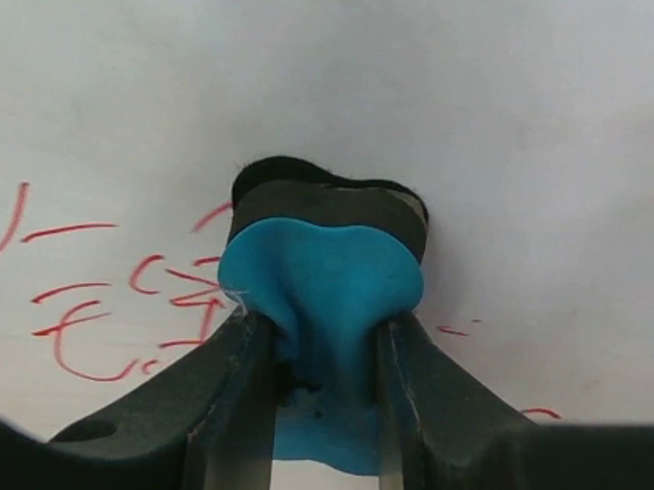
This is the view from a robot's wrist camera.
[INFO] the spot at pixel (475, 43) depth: 111 mm
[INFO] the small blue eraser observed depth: 117 mm
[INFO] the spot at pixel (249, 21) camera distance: 115 mm
